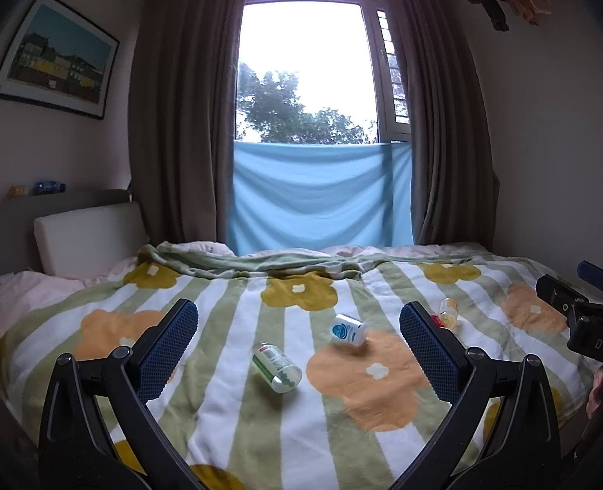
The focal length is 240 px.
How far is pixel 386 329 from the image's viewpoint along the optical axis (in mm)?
556

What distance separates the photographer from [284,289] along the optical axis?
2.554 feet

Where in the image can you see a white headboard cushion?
[89, 236]

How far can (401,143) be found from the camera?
1272 millimetres

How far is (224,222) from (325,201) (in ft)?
1.839

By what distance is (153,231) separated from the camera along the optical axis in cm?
110.4

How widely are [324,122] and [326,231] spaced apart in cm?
63.8

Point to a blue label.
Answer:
(339, 330)

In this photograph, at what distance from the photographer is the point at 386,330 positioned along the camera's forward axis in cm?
55.3

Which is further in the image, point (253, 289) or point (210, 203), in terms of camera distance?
point (210, 203)

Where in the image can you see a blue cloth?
(320, 197)

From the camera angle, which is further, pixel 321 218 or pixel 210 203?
pixel 321 218

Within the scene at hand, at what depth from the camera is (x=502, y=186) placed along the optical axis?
1.032 meters

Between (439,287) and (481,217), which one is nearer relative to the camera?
(439,287)

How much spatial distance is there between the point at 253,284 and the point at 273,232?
0.586m

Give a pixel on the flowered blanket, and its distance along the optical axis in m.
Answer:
(261, 424), 0.304 m

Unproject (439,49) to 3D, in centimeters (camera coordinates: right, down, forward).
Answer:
(85.9, -118.9, 92.6)

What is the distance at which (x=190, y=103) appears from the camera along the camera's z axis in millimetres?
948

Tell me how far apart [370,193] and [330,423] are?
1234mm

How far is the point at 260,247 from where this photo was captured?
1365 mm

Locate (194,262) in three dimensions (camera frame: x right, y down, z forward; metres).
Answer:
(-0.412, 0.072, 0.864)
